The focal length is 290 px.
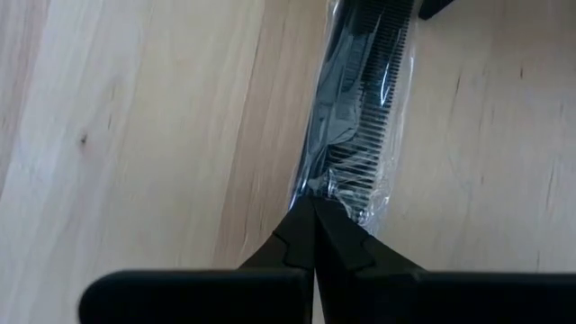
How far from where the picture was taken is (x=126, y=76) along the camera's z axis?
4.83 inches

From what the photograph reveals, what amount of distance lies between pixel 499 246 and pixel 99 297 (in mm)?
130

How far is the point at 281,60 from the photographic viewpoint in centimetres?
12.0

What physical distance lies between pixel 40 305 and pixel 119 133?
77 mm

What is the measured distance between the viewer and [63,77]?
0.406ft

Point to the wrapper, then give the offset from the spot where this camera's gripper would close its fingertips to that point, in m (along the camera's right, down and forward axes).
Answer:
(355, 194), offset (0.015, -0.005, 0.000)

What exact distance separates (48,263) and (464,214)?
16.8 centimetres

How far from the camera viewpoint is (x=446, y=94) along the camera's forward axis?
0.380ft

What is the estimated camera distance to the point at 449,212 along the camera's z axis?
11.3 centimetres

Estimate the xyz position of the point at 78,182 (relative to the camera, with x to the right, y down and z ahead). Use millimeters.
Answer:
(-86, 9, 121)

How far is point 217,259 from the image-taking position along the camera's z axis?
0.380ft

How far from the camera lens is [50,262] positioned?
119 mm

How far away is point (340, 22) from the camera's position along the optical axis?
4.57 inches

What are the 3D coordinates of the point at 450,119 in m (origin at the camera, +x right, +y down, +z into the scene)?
(0.065, -0.016, 0.115)

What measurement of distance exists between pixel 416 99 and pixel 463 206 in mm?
46
